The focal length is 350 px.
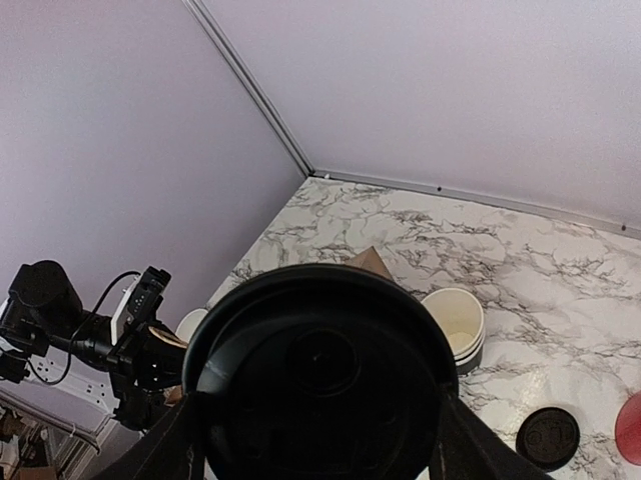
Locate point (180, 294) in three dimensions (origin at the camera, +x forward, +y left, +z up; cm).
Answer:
(87.1, 35.1, -15.3)

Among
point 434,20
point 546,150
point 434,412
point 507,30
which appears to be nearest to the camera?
point 434,412

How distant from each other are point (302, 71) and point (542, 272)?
2.066ft

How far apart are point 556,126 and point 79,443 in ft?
4.417

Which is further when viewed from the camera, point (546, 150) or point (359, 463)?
point (546, 150)

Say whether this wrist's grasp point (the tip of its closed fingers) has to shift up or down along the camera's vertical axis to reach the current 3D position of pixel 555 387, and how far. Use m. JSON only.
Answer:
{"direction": "down", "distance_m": 0.158}

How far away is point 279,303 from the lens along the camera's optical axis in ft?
0.287

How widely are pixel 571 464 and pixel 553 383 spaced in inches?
4.80

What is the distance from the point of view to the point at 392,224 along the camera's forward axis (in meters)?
0.727

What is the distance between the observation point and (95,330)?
30.8 cm

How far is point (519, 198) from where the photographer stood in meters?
0.602

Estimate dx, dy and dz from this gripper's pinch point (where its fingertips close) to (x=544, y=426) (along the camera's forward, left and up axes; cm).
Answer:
(23.3, -29.5, -19.0)

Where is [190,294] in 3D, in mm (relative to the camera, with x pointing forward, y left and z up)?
(892, 329, -156)

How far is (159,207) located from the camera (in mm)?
786

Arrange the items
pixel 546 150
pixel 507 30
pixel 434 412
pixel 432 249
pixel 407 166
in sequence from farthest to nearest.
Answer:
pixel 407 166 > pixel 432 249 > pixel 546 150 > pixel 507 30 > pixel 434 412

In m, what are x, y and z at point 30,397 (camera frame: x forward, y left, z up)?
(0.598, 0.704, -0.401)

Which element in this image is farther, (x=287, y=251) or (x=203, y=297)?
(x=203, y=297)

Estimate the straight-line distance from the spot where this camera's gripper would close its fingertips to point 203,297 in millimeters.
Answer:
888

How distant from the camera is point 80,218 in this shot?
0.658m

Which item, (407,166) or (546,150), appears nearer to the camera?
(546,150)

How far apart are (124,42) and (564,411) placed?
1053mm

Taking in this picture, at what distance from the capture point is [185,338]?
0.761 meters

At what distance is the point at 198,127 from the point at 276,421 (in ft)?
2.746

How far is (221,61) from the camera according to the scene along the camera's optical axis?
79.8 cm

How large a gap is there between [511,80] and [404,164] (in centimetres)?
35.8

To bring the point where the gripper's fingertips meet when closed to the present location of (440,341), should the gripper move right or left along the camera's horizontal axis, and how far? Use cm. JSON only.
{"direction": "right", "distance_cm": 3.5}

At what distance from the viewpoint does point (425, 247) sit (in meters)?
0.645
